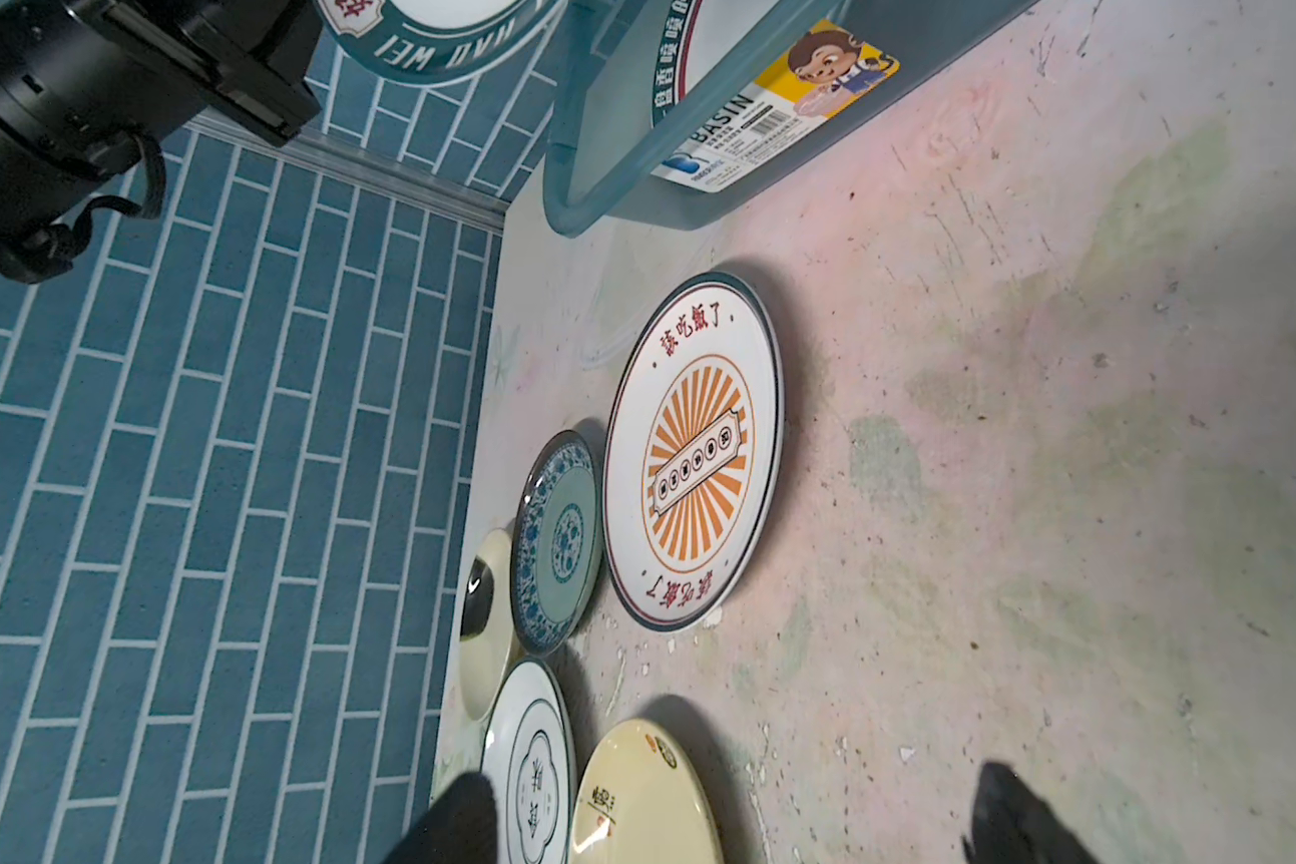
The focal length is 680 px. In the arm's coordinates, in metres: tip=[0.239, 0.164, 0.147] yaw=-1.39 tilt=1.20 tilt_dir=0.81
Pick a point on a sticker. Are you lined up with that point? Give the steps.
Sticker: at (835, 67)
Spot straight below the gripper: (1189, 761)
Gap right in the picture ≈ -0.048 m
Gap up in the picture ≈ 0.224 m
Picture right, in the arm's axes = (cos(yaw), sin(yaw)) = (cos(-1.39), sin(-1.39)) = (0.180, -0.984)
Picture up, in the arm's axes = (-sin(yaw), cos(yaw)) = (0.984, 0.180)
Move = gap right × picture right + gap up × picture up = -0.048 × (0.180, -0.984) + 0.224 × (0.984, 0.180) = (0.212, 0.088) m
Goal = tip + move = (0.239, 0.164) + (0.212, 0.088) = (0.451, 0.252) m
Length of the move = √(0.212² + 0.088²) = 0.230 m
Lined up (within 0.02 m)? 0.230 ≥ 0.02, so no
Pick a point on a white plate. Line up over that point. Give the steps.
White plate: at (695, 443)
Spot straight below the gripper: (1189, 761)
Gap right in the picture ≈ -0.216 m
Gap up in the picture ≈ 0.138 m
Picture right, in the arm's axes = (cos(yaw), sin(yaw)) = (cos(-1.39), sin(-1.39)) = (0.180, -0.984)
Picture up, in the arm's axes = (-sin(yaw), cos(yaw)) = (0.984, 0.180)
Move = gap right × picture right + gap up × picture up = -0.216 × (0.180, -0.984) + 0.138 × (0.984, 0.180) = (0.097, 0.237) m
Goal = tip + move = (0.239, 0.164) + (0.097, 0.237) = (0.336, 0.401) m
Length of the move = √(0.097² + 0.237²) = 0.256 m
Already lined up (within 0.02 m)? 0.256 ≥ 0.02, so no
